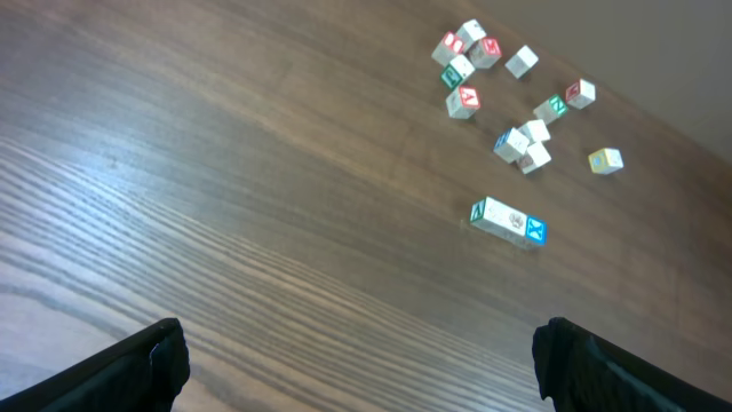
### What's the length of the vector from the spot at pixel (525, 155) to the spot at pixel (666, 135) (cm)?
39.1 cm

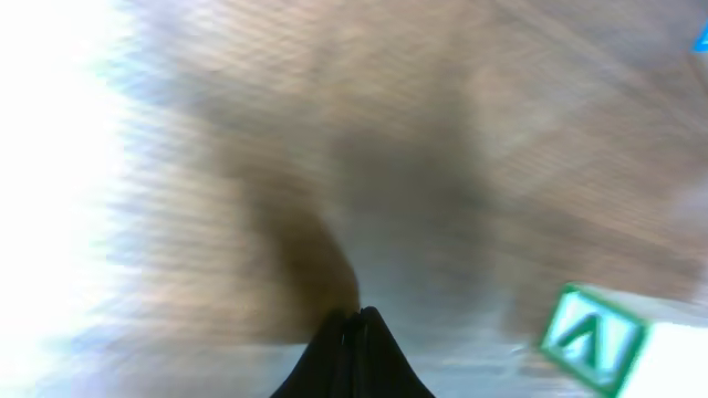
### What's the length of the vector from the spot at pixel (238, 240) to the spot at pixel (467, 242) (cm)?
6.7 cm

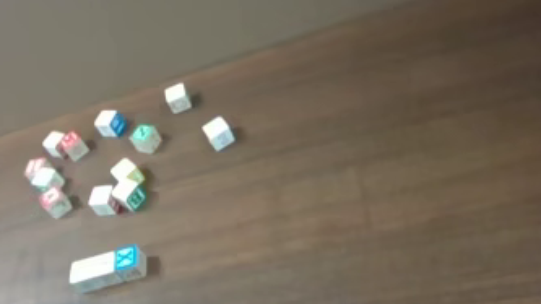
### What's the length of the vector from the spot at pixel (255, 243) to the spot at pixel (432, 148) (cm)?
24.3 cm

